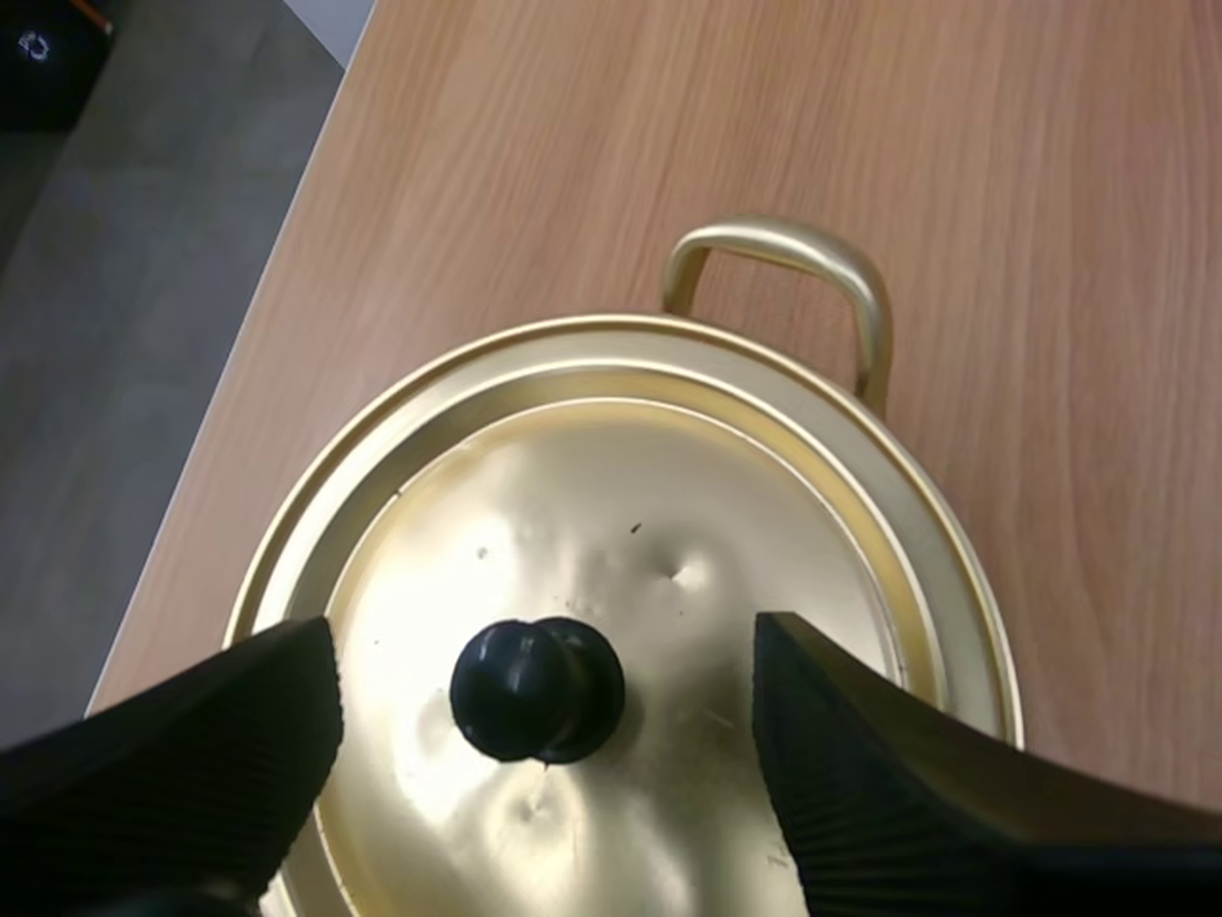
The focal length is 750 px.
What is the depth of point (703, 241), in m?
0.157
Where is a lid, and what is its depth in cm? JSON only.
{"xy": [631, 554], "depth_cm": 15.6}
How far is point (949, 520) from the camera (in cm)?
14.2
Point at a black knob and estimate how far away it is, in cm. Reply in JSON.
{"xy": [537, 690], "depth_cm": 12.4}
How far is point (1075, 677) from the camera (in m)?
0.190
